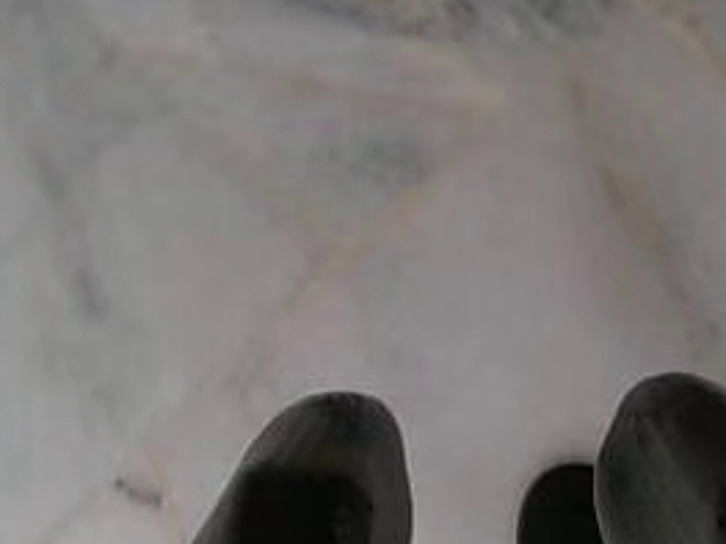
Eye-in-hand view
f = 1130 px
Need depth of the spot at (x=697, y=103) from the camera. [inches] Roughly 26.4 inches from the viewpoint.
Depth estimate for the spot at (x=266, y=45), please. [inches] The depth is 28.3 inches.
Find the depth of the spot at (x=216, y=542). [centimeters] It's 7.4 centimeters away.
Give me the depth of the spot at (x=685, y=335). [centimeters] Approximately 65.0 centimeters.
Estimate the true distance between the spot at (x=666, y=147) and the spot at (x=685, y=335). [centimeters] ~11.4 centimeters
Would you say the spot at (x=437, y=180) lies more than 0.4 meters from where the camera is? Yes.
